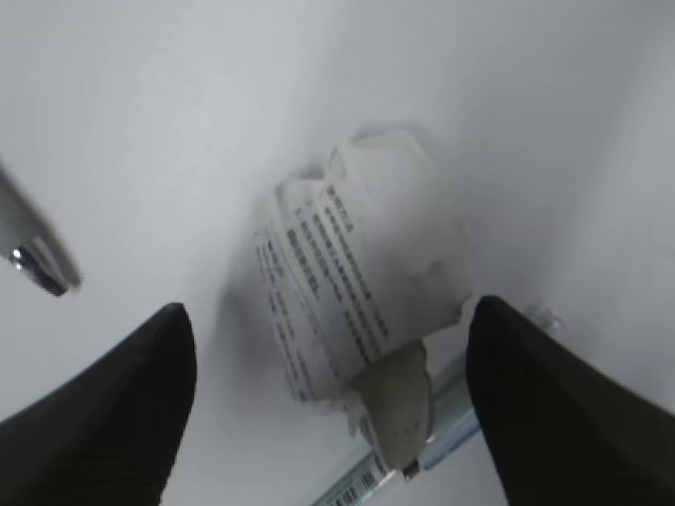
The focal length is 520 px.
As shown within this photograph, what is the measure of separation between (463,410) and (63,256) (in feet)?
0.378

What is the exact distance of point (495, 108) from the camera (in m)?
0.133

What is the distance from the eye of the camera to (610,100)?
0.437 ft

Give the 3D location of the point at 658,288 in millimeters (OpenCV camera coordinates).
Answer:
(88, 15, 145)

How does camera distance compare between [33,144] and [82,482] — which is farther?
[33,144]

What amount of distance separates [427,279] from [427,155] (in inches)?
1.41

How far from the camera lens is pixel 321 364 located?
12.0 centimetres

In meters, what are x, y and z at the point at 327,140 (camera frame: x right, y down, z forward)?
(-0.003, -0.024, 0.133)

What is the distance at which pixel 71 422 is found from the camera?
2.86 inches

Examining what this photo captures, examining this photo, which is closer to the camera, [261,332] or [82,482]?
[82,482]

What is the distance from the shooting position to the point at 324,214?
0.119 metres

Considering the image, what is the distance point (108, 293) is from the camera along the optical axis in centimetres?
14.1

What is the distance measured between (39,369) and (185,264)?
52 mm

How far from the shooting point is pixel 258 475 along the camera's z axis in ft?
0.507

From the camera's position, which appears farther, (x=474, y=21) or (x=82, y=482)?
(x=474, y=21)

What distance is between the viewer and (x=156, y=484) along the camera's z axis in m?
0.098

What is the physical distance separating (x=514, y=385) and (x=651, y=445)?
31 millimetres

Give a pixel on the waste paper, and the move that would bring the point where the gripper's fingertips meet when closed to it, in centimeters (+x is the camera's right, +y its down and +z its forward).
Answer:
(359,285), offset (0.6, -1.4, -0.4)
